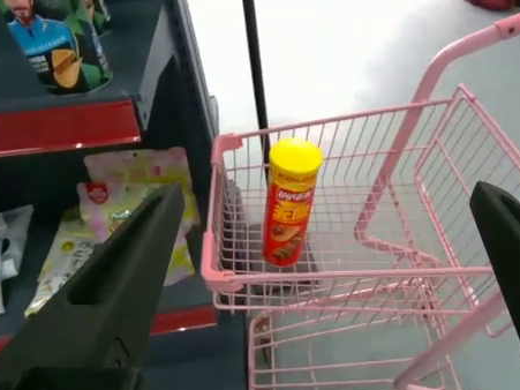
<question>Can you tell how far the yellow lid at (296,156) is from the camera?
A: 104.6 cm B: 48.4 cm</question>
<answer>B</answer>
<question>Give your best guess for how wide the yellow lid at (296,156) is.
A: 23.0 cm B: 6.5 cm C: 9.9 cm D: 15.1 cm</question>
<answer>B</answer>
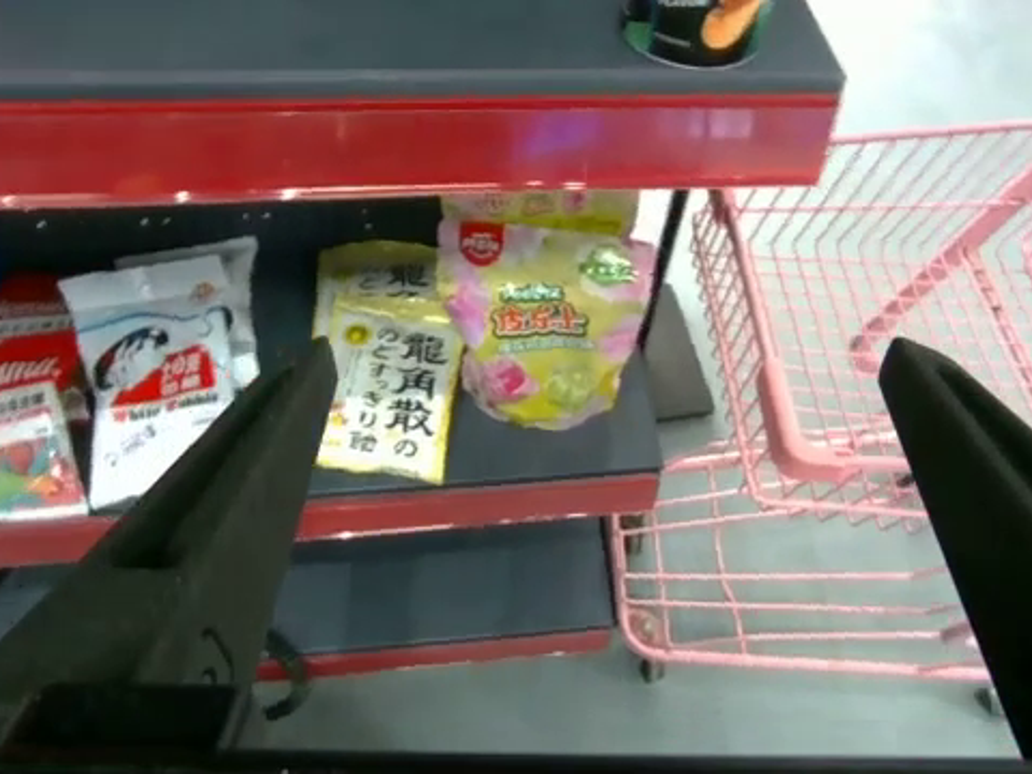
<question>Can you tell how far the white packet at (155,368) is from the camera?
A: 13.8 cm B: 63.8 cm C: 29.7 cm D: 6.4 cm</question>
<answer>B</answer>
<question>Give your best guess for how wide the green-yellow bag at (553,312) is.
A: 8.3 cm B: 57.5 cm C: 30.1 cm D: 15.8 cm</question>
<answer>D</answer>
